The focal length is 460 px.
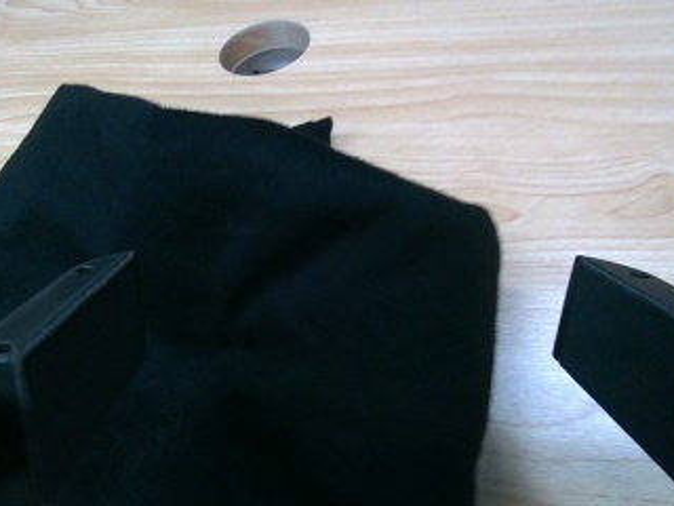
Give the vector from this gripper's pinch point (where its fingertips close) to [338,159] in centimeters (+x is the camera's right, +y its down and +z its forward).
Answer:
(0.0, -3.0, 0.4)

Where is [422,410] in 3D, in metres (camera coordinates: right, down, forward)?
(0.018, 0.034, 0.101)

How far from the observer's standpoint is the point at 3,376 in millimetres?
54

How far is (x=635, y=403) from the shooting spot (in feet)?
0.265

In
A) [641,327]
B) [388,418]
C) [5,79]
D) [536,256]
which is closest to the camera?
[641,327]

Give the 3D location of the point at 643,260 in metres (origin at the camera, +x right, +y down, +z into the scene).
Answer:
(0.093, 0.002, 0.147)

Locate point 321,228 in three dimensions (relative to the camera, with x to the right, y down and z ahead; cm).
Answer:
(-0.4, -0.6, 11.2)

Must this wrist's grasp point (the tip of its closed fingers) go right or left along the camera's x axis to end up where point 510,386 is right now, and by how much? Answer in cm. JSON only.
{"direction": "right", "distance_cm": 4.8}

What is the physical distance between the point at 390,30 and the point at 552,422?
0.195 metres

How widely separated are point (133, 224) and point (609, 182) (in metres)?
0.156

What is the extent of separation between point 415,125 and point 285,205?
10.2cm

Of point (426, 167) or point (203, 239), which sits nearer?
point (203, 239)

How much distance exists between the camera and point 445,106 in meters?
0.198

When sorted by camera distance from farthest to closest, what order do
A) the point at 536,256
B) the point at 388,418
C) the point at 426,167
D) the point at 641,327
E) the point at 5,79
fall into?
the point at 5,79 > the point at 426,167 > the point at 536,256 > the point at 388,418 > the point at 641,327

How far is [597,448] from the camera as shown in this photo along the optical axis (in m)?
0.120

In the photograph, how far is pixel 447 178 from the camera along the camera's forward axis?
176 millimetres

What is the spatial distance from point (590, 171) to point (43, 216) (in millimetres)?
180

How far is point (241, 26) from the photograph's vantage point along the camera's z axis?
0.856 ft

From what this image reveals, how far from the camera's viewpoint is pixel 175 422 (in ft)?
0.302

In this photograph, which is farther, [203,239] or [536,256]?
[536,256]

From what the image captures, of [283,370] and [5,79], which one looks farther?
[5,79]

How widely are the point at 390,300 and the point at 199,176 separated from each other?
0.056m

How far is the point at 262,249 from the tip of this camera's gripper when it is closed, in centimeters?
2.0

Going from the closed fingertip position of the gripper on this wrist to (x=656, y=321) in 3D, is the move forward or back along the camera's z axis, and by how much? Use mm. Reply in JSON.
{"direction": "back", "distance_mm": 37}

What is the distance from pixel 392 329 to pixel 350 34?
7.37 inches

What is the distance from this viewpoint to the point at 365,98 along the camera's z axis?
0.208 m

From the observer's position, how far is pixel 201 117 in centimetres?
11.2
